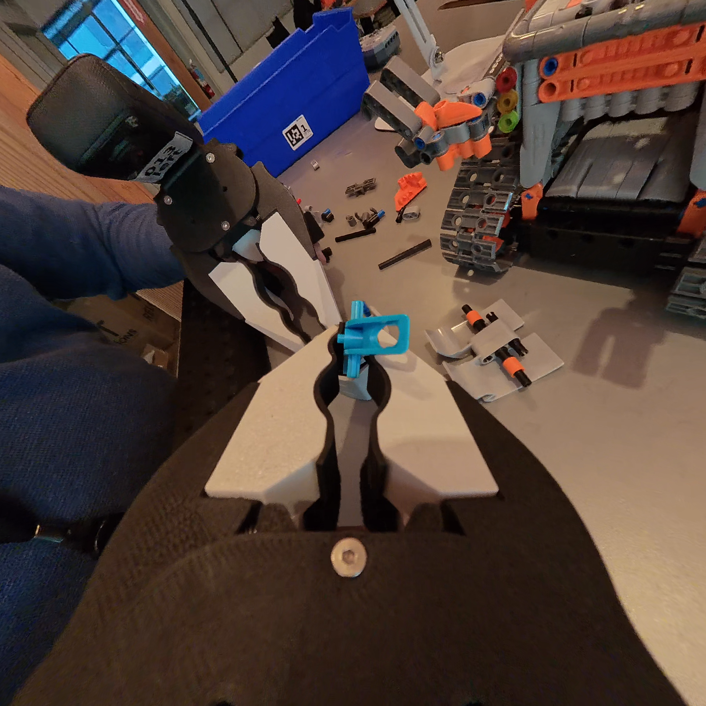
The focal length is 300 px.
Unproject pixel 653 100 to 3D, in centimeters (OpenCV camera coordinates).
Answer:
(10.4, -8.8, 10.3)

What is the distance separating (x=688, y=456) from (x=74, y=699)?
186mm

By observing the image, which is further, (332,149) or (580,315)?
(332,149)

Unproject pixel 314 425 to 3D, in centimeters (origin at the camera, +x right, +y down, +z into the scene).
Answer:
(-1.0, 1.9, 7.9)

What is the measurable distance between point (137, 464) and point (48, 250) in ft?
0.87

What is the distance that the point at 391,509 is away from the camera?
15.9cm

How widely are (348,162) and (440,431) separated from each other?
42.7 cm

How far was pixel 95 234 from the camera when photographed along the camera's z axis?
344 mm

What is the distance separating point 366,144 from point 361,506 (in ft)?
1.43

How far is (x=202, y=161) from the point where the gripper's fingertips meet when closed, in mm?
152

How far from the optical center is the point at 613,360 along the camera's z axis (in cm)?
14.6

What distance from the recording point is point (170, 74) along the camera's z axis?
438.4 centimetres

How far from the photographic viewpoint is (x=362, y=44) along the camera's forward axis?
528 millimetres

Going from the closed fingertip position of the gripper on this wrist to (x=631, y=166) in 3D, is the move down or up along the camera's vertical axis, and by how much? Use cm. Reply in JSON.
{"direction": "up", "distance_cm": 7.2}

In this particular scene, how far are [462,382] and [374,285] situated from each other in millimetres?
127

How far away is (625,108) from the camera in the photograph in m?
0.11

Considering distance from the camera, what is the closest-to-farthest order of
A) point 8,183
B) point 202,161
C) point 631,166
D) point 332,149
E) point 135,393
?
point 631,166, point 202,161, point 135,393, point 332,149, point 8,183

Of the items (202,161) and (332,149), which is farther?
(332,149)

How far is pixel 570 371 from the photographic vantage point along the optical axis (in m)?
0.15

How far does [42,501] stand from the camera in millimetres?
186

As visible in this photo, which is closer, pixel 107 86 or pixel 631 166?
pixel 107 86

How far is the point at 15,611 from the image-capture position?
0.16 m

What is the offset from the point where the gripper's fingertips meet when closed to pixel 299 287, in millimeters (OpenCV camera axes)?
(-37, -30, 51)

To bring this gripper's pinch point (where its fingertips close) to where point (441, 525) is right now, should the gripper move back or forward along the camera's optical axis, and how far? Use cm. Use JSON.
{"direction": "back", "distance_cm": 9.5}

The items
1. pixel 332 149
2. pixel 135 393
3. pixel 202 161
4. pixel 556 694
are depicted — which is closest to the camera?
pixel 556 694

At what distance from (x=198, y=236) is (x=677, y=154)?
256 mm

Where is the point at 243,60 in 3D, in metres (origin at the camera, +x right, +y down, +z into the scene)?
(-1.815, -4.830, 4.897)
